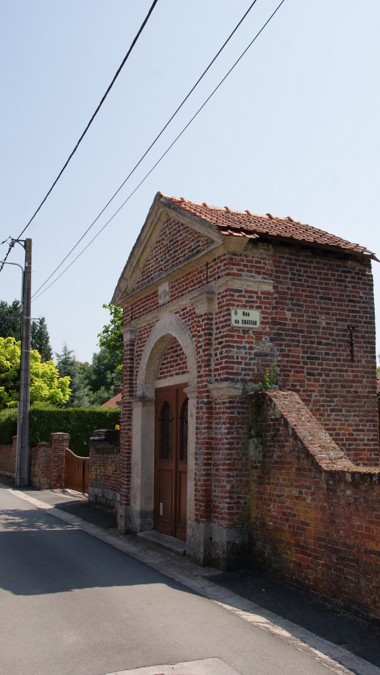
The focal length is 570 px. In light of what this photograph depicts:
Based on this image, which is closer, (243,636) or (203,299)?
(243,636)

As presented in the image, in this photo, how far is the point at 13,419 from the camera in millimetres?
23688

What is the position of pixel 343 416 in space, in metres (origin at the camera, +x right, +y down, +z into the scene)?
(2.32, 1.19, 8.62)

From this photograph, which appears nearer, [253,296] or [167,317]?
[253,296]

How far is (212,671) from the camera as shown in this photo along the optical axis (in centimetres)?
446

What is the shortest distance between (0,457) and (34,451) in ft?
21.0

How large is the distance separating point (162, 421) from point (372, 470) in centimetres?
571

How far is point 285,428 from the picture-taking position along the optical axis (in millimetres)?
7047

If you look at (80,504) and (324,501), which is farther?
(80,504)

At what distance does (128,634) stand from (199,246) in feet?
18.6

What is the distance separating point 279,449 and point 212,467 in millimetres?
1357

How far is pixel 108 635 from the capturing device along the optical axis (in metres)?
5.24

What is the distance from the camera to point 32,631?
5.32 meters

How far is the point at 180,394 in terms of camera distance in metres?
10.1

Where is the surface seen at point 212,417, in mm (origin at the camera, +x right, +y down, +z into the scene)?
(319, 1161, 8242)

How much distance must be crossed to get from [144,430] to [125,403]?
0.90 metres

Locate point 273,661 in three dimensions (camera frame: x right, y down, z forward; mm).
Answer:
(685, 2680, 4715)

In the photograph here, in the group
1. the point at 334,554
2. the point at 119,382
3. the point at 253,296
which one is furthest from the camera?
the point at 119,382

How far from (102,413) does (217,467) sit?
1715cm

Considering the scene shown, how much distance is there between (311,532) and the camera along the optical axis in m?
6.42

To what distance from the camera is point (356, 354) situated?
8.93m

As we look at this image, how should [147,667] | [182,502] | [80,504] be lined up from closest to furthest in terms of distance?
1. [147,667]
2. [182,502]
3. [80,504]

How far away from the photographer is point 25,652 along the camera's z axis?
4.80 meters
